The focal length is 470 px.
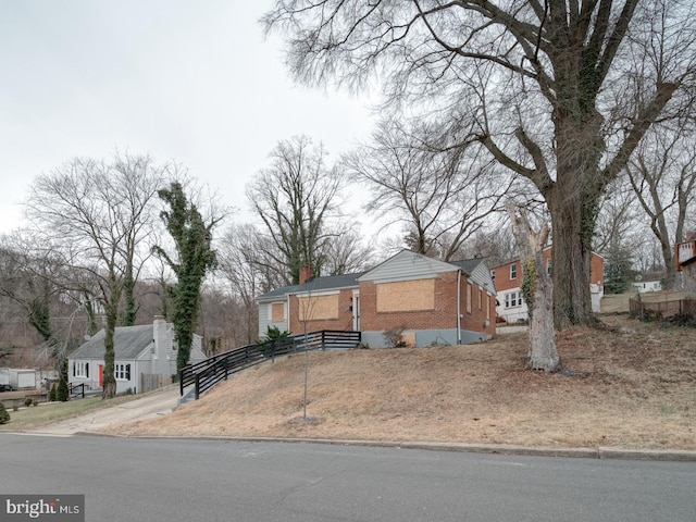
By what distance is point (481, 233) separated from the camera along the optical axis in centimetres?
2844

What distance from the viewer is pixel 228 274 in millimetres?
46312

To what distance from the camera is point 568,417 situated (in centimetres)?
927

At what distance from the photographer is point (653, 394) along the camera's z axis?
33.7 ft

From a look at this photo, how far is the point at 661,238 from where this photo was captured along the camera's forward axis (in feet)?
103

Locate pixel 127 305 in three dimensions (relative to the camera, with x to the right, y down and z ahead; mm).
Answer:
(-15816, 3163, 33656)

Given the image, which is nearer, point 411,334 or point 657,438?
point 657,438

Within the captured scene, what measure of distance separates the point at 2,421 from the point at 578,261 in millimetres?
26343

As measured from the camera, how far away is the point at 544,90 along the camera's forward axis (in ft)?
47.0

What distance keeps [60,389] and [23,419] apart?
12.2 m

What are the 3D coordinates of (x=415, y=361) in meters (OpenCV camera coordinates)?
(2.27, 3.36, 15.66)

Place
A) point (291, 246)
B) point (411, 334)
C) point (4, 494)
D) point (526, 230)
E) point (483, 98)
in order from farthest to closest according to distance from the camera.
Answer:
1. point (291, 246)
2. point (411, 334)
3. point (483, 98)
4. point (526, 230)
5. point (4, 494)

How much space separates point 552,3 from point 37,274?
2639 cm

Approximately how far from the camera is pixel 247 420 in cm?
1292

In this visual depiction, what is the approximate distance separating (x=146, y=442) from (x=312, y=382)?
5358 mm

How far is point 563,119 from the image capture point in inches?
555

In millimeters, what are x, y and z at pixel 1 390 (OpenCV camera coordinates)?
(-33260, 12479, 45000)

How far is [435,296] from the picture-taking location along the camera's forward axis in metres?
20.7

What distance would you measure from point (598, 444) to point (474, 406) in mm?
3557

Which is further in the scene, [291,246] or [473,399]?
[291,246]

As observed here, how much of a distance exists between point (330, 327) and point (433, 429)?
15910mm

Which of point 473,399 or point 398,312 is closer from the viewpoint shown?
point 473,399

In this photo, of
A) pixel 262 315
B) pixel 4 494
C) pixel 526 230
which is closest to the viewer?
pixel 4 494
